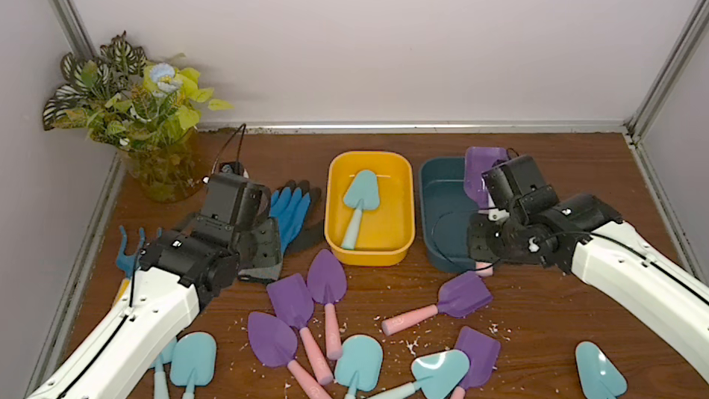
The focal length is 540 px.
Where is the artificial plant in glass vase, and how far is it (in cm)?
(145, 106), 99.6 cm
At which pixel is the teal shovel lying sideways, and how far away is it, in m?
(435, 374), 0.875 m
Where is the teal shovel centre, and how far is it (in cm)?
(358, 362), 88.4 cm
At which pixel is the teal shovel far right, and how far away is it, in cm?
(601, 382), 85.7 cm
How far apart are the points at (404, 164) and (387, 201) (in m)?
0.08
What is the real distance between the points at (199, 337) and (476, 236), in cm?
49.0
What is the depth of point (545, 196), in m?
0.64
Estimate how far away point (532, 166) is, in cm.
65.0
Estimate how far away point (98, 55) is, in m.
1.08
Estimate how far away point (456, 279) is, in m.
0.97
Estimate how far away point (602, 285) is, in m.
0.55
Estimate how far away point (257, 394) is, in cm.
86.0
